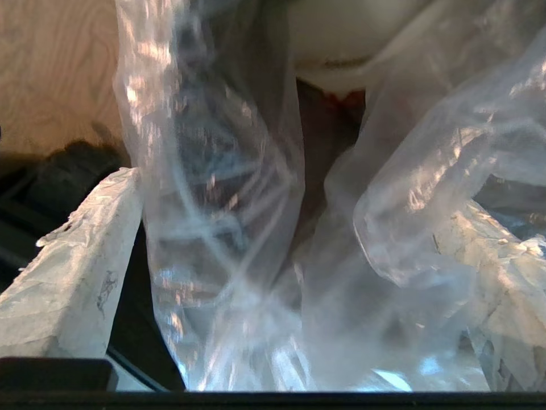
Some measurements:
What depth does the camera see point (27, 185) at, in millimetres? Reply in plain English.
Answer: 391 mm or so.
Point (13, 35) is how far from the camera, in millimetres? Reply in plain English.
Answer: 400 mm, roughly.
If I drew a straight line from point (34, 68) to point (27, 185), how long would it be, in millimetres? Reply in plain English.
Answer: Best guess: 145 mm.
